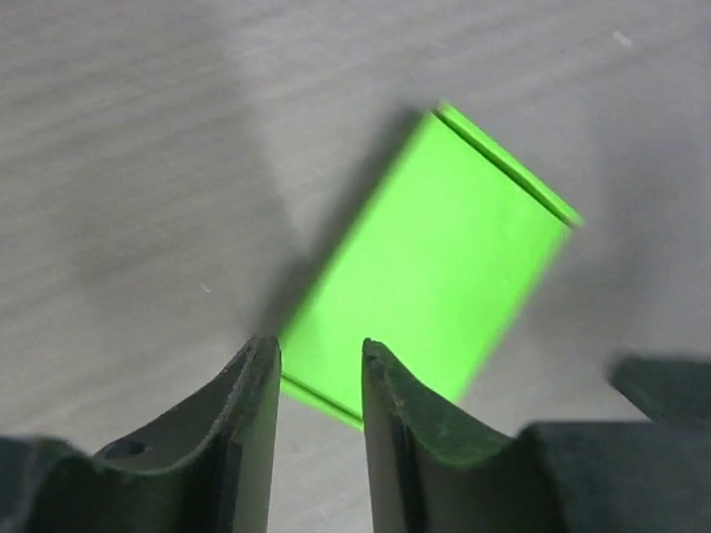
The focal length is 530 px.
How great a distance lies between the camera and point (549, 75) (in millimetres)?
244

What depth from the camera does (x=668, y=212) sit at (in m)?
0.28

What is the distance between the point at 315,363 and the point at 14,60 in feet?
0.51

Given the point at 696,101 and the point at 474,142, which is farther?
the point at 696,101

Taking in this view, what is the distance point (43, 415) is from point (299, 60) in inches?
6.94

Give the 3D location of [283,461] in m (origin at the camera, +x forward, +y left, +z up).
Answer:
(0.238, 0.034, -0.090)

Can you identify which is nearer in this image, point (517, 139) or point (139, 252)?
point (139, 252)

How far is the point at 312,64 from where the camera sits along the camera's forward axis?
21.2 cm

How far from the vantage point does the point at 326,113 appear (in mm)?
217

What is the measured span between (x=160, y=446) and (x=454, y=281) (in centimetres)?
16.3

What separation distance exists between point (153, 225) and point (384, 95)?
0.11 m

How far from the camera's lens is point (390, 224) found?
0.676ft

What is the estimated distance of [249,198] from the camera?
214 millimetres

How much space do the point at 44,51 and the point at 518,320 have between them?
23.1 centimetres

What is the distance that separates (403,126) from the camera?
228 millimetres

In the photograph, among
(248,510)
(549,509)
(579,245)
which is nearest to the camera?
(549,509)

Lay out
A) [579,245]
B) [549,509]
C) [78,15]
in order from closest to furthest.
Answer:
[549,509], [78,15], [579,245]

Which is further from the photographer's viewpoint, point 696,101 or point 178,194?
point 696,101

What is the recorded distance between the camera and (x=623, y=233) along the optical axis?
10.67 inches

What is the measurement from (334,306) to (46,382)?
0.12 m

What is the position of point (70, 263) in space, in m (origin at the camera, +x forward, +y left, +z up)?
(0.198, 0.111, 0.001)

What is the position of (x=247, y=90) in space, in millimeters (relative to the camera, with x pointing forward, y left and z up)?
(207, 43, 69)

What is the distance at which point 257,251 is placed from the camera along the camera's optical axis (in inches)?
8.61
